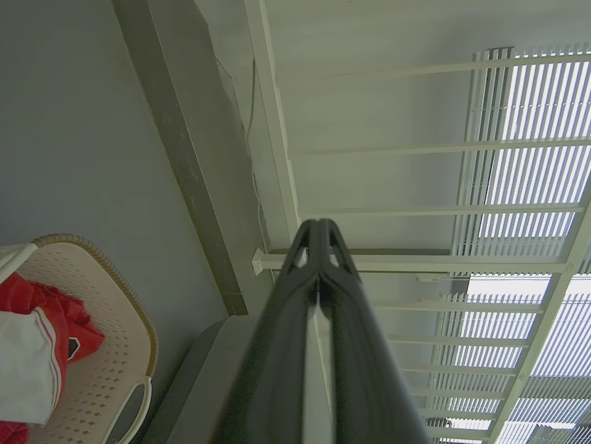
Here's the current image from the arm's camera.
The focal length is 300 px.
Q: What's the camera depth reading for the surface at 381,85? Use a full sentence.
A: The camera is separated from the surface at 381,85 by 33.9 in.
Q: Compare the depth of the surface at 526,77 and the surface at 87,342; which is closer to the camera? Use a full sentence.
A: Looking at the surface at 526,77 and the surface at 87,342, what sits nearer the lens is the surface at 87,342.
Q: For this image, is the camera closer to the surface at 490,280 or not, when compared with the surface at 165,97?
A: nope
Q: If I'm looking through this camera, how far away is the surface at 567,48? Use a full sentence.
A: The estimated depth of the surface at 567,48 from the camera is 27.7 in.
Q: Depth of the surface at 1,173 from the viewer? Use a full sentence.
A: The distance from the camera to the surface at 1,173 is 15.0 in.
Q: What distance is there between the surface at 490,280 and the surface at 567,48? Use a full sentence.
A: The Euclidean distance from the surface at 490,280 to the surface at 567,48 measures 27.7 in.
